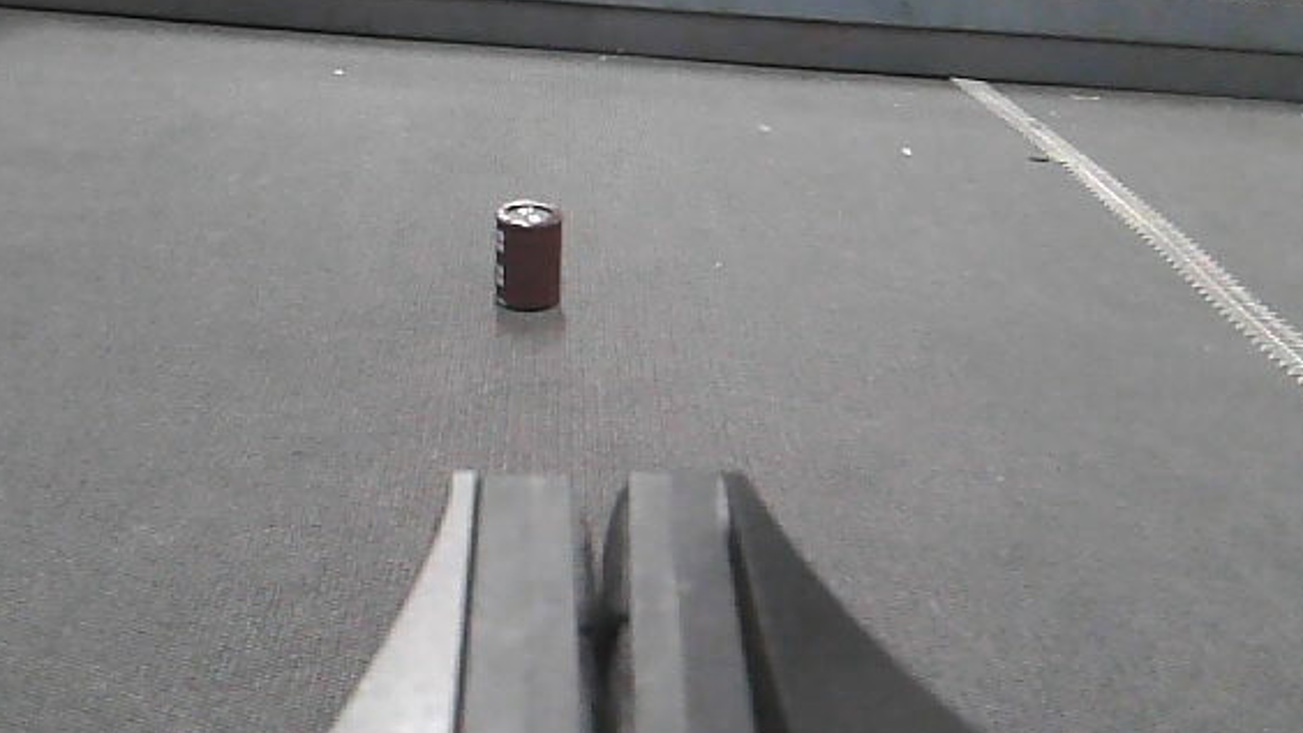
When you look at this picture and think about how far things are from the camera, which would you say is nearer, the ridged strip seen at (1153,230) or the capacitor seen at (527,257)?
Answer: I'd say the capacitor.
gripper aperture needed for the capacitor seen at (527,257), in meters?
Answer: Around 0.028 m across.
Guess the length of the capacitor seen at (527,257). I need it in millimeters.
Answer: Best guess, 49 mm.
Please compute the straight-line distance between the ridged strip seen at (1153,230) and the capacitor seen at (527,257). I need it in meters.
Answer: About 0.382 m apart.
